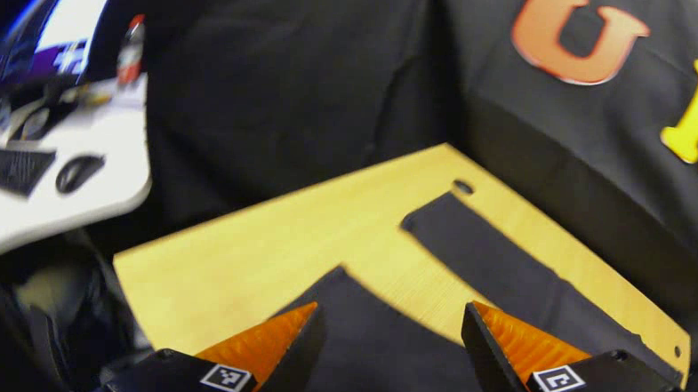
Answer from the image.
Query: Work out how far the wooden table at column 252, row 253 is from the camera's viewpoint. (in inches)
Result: 12 inches
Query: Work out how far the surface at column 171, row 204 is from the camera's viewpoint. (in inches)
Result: 28 inches
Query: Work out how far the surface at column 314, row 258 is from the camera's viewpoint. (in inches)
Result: 12 inches
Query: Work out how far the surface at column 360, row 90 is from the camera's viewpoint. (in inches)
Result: 28 inches
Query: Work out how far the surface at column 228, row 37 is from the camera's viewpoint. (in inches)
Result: 20 inches
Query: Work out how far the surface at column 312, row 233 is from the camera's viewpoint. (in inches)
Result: 14 inches
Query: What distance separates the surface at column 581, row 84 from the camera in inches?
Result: 16 inches
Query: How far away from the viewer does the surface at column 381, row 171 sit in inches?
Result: 20 inches
